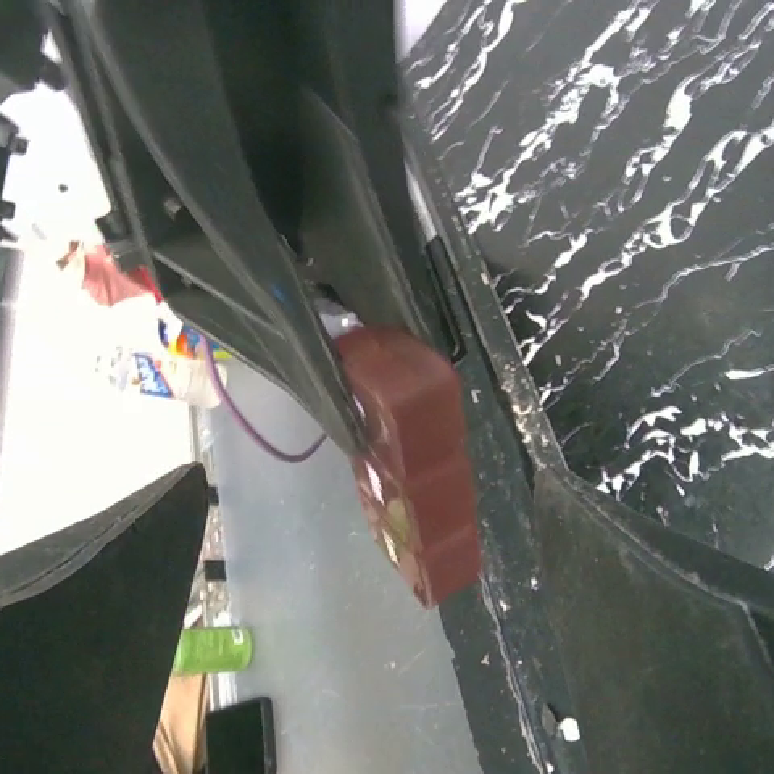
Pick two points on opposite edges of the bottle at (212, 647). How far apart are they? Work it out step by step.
Physical size ≈ 5.0 cm
Edge pixels: (212, 628), (212, 673)
Size in pixels = 673 - 628 = 45 px
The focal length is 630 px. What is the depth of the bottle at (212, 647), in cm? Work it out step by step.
Distance from the camera = focal length * physical size / size in pixels = 630 * 5.0 / 45 = 70.0 cm
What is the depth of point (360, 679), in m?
0.56
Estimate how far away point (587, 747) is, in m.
0.11
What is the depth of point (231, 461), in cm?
87.2
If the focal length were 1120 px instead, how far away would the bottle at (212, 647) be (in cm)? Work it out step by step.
Distance from the camera = focal length * physical size / size in pixels = 1120 * 5.0 / 45 = 124.4 cm
